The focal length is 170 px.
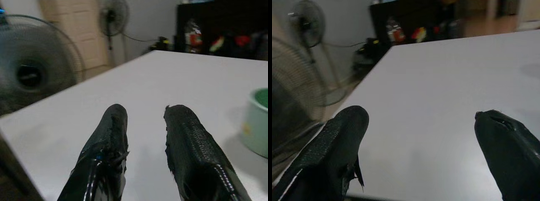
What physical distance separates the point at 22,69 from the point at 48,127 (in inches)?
17.55

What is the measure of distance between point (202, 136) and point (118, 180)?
3.6 cm

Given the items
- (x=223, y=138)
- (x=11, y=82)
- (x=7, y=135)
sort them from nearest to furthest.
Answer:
1. (x=223, y=138)
2. (x=7, y=135)
3. (x=11, y=82)

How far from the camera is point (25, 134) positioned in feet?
1.18

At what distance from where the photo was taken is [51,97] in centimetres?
50.0

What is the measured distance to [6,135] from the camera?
1.208ft

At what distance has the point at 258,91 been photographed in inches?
9.73

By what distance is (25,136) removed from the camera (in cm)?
35.4

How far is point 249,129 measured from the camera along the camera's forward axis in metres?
0.25

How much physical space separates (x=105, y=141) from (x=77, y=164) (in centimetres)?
1.2

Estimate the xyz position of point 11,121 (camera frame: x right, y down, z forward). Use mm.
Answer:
(-299, 54, 412)

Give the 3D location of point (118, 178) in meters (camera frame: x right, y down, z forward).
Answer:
(-0.006, 0.030, 0.065)

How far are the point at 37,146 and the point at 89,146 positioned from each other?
318 millimetres

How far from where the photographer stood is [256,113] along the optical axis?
0.749ft

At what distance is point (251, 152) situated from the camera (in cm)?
25.6

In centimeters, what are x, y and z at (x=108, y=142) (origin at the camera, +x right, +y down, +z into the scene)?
(-0.9, 1.6, 6.4)

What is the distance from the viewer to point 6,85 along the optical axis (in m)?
0.69

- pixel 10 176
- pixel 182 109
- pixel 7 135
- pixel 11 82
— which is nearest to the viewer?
pixel 182 109

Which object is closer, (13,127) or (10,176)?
(13,127)

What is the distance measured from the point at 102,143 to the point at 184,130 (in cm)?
3.3

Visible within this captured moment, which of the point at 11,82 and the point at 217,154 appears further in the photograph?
the point at 11,82

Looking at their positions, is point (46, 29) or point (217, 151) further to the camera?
point (46, 29)

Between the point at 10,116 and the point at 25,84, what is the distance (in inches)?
12.44
